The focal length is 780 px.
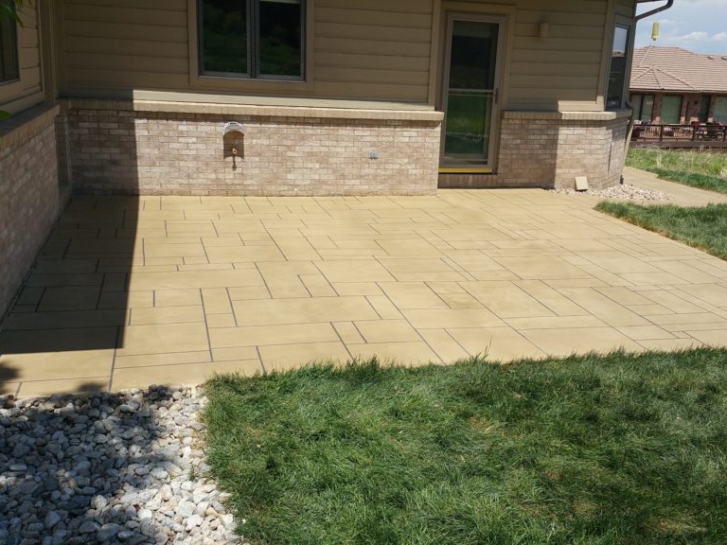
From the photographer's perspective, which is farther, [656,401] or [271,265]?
[271,265]

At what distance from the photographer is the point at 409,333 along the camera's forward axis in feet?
16.8

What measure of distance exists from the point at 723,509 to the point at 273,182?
7.54 metres

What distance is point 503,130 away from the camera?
11043 mm

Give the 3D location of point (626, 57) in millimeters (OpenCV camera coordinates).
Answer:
(4118, -3378, 12079)

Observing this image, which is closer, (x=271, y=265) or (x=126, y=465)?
(x=126, y=465)

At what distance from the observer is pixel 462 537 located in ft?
9.45

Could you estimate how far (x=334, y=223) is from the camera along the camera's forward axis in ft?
27.6

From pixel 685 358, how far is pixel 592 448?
1556 mm

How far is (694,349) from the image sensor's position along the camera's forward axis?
497cm

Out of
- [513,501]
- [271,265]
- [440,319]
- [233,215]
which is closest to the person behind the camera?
[513,501]

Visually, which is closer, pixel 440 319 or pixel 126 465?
pixel 126 465

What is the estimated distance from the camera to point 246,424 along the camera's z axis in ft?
12.1

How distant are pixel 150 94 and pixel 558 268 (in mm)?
5230

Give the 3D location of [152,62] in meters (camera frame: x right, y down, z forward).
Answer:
(-2.44, -2.43, 9.23)

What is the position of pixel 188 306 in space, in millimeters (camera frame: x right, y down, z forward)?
(-1195, 231, 5443)

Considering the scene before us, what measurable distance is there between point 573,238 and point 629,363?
12.5ft

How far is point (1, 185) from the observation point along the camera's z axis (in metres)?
5.03

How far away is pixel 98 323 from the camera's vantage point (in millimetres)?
5041

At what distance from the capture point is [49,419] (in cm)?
371

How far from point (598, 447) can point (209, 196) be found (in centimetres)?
695

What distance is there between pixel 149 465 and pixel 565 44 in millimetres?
9495

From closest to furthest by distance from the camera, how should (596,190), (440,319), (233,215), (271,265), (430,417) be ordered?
(430,417) → (440,319) → (271,265) → (233,215) → (596,190)
